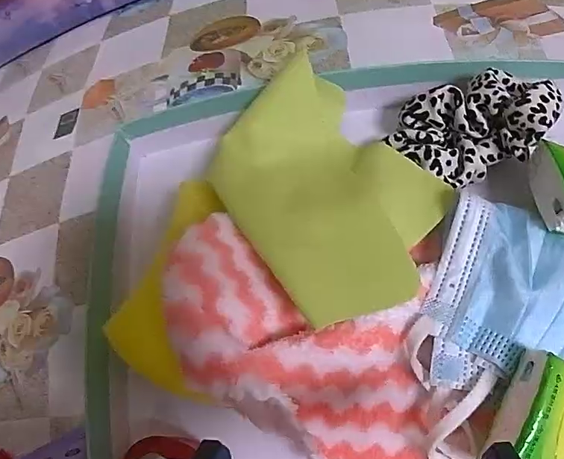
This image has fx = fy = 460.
pixel x=334, y=132 compared to pixel x=278, y=420, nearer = Pixel x=278, y=420
pixel x=474, y=116 compared to pixel x=422, y=358, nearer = Pixel x=422, y=358
pixel x=276, y=458 compared to pixel x=100, y=2, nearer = Pixel x=276, y=458
camera depth of pixel x=527, y=299 = 16 cm
